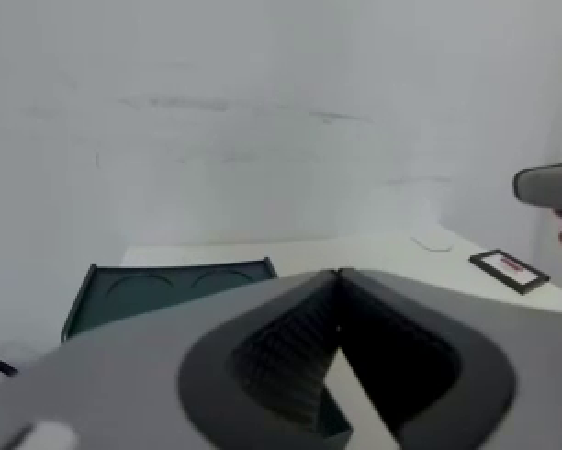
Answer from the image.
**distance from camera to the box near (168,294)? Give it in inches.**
13.3 inches

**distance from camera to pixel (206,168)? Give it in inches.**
20.2 inches

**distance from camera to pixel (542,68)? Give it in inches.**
26.2 inches

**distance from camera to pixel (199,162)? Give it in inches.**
19.9 inches

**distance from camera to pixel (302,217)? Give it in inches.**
24.1 inches

